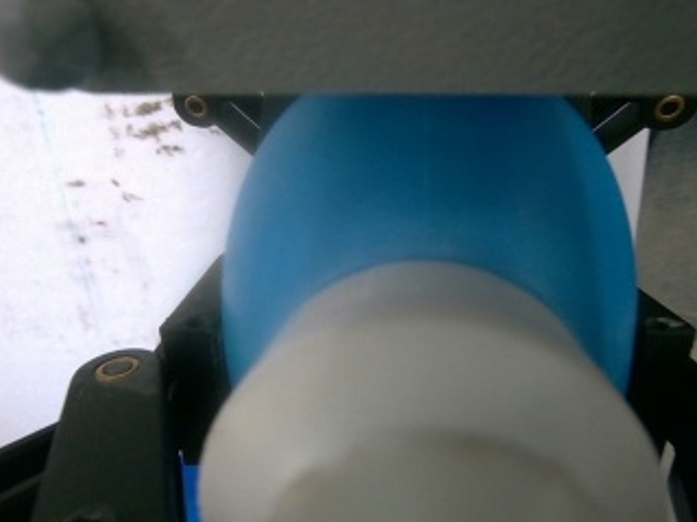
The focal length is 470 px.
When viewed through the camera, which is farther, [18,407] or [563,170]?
[18,407]

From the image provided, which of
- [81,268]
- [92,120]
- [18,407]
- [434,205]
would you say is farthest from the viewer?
[18,407]

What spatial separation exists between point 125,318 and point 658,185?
37.2cm

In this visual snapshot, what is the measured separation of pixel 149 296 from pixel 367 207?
0.761 ft

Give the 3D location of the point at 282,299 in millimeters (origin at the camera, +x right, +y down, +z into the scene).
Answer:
(-11, 6, 79)

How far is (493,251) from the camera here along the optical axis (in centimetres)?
7.3

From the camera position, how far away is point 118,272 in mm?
271

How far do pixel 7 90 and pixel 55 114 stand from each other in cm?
2.7

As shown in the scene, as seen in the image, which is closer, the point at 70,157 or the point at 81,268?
the point at 70,157

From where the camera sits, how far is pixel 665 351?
0.273 feet

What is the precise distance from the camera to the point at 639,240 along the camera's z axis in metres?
0.338

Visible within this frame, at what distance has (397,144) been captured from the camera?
76 millimetres

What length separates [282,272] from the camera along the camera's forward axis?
0.262ft

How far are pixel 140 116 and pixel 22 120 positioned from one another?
0.067 m

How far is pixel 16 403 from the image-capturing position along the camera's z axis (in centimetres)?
31.3

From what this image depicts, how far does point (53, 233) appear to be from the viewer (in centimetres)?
26.8

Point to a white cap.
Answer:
(430, 423)

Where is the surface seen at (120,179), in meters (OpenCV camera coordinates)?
(-0.121, -0.044, 0.252)
